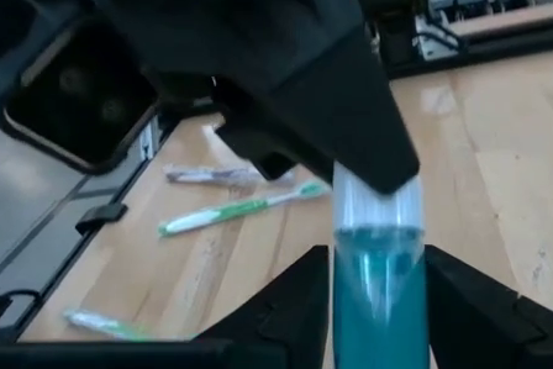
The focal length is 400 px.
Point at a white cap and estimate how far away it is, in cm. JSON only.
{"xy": [365, 209], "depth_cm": 9.2}
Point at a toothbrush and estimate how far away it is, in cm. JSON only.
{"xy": [311, 189], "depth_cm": 41.3}
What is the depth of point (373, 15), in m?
0.534
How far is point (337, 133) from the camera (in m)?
0.091
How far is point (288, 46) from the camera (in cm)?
9.5
